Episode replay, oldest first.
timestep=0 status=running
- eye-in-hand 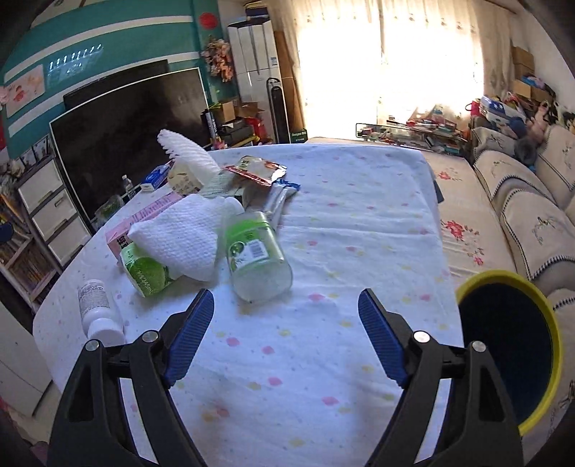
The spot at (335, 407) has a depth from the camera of 11 cm.
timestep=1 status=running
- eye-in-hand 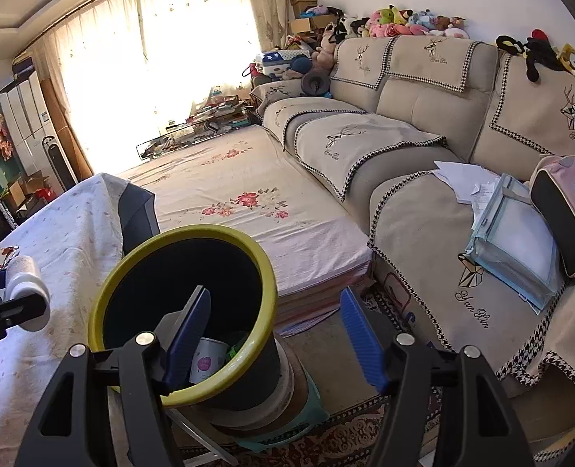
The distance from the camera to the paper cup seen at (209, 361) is 35 cm.
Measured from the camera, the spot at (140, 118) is 217 cm away.
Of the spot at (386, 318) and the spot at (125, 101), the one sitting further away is the spot at (125, 101).
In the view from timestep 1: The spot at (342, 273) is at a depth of 82 cm.
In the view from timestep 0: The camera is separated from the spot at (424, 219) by 23 cm.
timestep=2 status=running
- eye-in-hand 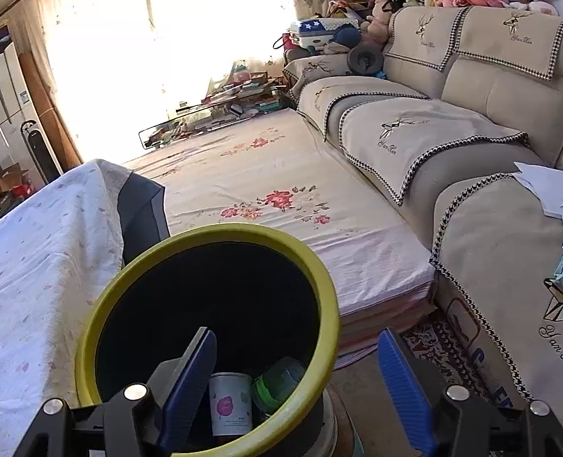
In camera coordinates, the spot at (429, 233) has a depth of 78 cm.
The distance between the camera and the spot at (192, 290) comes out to 32 cm.
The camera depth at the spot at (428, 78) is 133 cm.
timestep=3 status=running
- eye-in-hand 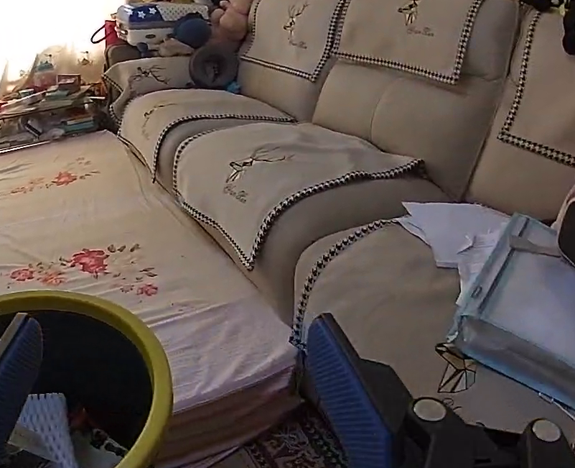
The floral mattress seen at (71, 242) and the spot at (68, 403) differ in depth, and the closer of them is the spot at (68, 403).
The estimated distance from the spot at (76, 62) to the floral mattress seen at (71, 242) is 172 cm.
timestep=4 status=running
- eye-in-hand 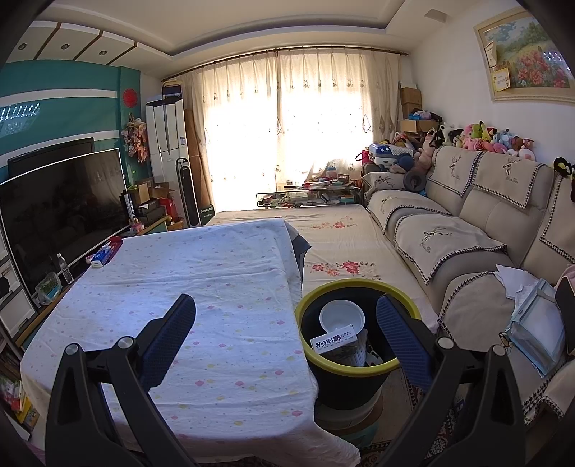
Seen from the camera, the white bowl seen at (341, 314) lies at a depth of 43 cm.
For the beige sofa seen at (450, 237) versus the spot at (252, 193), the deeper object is the spot at (252, 193).
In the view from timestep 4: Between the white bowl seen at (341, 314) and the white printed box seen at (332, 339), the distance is 12 cm.
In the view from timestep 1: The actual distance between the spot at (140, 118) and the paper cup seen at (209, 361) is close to 281 cm.
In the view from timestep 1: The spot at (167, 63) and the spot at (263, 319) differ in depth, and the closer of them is the spot at (263, 319).
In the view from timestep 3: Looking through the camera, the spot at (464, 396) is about 57 cm away.
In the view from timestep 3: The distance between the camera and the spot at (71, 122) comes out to 225 cm.
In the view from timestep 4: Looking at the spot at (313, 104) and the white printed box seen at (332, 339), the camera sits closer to the white printed box seen at (332, 339).
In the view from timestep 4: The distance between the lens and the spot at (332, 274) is 129 cm.
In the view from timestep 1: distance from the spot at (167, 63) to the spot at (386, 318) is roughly 291 cm
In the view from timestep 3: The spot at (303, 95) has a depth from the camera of 172 cm.
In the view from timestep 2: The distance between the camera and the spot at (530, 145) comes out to 77 cm.
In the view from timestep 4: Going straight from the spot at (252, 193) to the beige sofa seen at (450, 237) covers 258 cm.
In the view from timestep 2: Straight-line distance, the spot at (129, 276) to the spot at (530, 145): 120 cm.
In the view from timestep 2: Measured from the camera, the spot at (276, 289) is 29 cm away.
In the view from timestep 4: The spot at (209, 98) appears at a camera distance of 252 cm.
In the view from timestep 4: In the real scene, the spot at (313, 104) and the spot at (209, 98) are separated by 144 cm, point to point.
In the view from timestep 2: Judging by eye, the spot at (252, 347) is 36 cm from the camera.
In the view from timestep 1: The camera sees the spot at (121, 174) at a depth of 211 cm.
